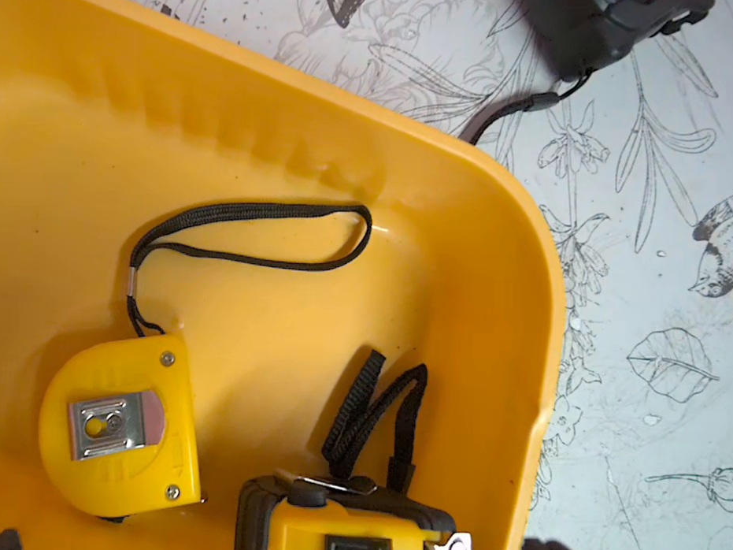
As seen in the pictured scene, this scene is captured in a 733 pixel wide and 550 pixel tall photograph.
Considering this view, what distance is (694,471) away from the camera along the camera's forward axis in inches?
10.94

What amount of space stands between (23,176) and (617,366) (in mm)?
274

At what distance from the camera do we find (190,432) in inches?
7.10

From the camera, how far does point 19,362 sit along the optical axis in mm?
182

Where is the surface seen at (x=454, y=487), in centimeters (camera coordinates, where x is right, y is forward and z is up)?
(2.9, 20.1, -7.2)

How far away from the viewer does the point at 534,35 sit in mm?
281

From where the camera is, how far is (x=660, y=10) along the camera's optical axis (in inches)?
10.07

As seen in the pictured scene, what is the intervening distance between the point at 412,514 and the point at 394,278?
0.097m

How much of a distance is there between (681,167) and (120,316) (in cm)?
28.1

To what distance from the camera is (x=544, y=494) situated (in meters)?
0.251

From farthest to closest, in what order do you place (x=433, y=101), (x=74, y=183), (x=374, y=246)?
1. (x=433, y=101)
2. (x=374, y=246)
3. (x=74, y=183)

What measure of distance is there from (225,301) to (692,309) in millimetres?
228

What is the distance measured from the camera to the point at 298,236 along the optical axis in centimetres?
22.7

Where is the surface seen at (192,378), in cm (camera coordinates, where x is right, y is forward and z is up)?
(-7.1, 20.4, -3.9)

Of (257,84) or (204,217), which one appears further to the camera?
(204,217)

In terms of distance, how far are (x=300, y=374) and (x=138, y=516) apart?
7.9cm

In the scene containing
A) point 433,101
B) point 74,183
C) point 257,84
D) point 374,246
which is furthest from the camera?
point 433,101

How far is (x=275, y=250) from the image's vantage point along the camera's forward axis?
0.223 meters

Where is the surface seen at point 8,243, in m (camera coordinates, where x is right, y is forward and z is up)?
(-0.140, 0.186, 0.012)

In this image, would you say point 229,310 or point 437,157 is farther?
point 229,310

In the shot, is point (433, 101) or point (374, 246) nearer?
point (374, 246)

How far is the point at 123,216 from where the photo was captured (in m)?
0.202

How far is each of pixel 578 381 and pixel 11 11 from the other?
0.882 feet
